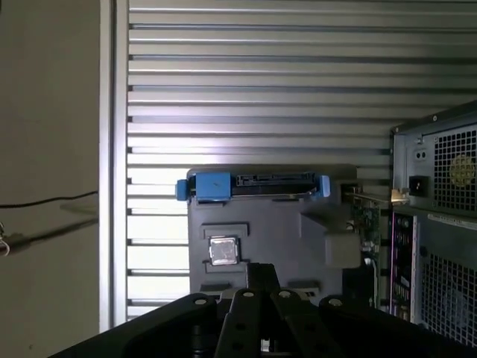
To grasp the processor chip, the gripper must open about 3.5 centimetres.
